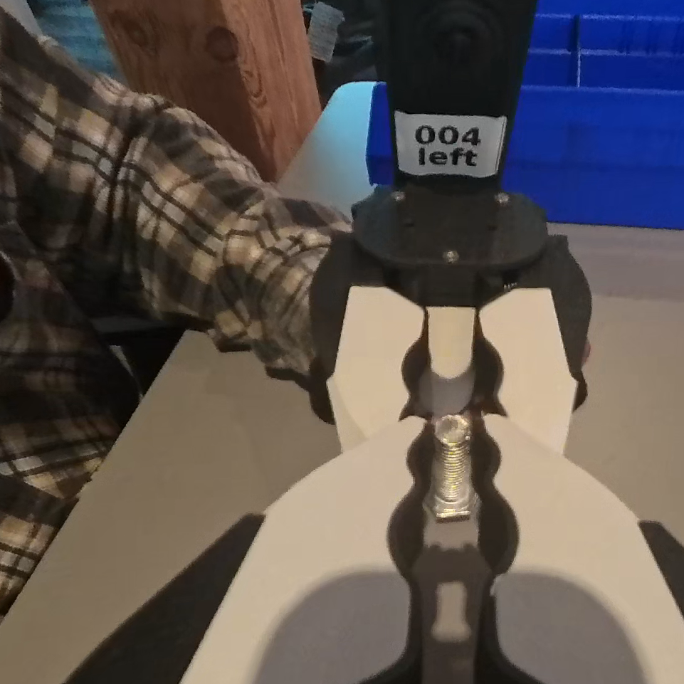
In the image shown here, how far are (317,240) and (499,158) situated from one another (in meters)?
0.12

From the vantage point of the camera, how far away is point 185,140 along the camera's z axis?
428 mm

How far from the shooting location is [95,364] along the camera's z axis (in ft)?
1.41

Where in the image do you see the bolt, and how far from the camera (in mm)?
(451, 470), 137 mm

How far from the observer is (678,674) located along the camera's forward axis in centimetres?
5.6

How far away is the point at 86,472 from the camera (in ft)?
1.22

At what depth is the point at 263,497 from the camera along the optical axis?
0.32m

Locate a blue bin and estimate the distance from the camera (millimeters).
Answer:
(657, 137), 392 millimeters

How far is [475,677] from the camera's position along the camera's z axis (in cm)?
22.1

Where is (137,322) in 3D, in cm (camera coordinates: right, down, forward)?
(-15.8, -0.7, 52.2)

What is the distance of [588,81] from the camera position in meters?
0.57

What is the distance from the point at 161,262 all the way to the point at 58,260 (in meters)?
0.08

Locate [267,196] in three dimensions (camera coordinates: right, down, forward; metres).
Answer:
(-0.040, -0.084, 0.400)

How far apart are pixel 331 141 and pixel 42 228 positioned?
284 mm

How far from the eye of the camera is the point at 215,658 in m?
0.07
